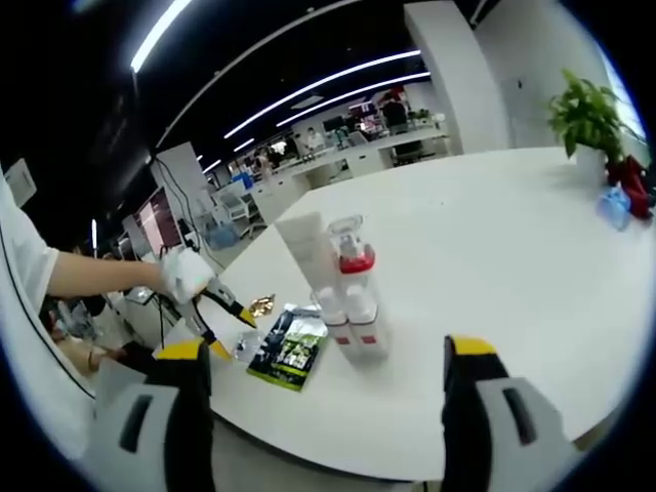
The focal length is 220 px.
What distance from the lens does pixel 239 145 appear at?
496.5cm

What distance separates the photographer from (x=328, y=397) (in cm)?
21.4

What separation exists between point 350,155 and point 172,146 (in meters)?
4.267

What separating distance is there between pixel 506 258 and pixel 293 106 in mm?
5675

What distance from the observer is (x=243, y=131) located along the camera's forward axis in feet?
15.620

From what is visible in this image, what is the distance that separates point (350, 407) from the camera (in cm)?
19.3

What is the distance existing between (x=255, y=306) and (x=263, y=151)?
5.334 meters

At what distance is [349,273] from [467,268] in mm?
226

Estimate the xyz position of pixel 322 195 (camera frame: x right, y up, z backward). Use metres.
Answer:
(-0.021, 0.255, -1.080)

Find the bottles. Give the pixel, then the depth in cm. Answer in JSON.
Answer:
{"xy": [352, 308], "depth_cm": 20.2}

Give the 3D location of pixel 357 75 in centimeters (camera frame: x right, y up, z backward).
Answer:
(74.7, 412.5, -397.7)

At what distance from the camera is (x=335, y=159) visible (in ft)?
8.655

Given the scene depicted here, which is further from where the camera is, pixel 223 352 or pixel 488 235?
pixel 488 235

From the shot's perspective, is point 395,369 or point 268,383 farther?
point 268,383

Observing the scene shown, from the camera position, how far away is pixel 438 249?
0.375 meters

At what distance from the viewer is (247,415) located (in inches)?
8.32

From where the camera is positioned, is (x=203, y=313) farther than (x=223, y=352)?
Yes

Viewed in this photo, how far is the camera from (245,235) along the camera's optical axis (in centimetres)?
356.7
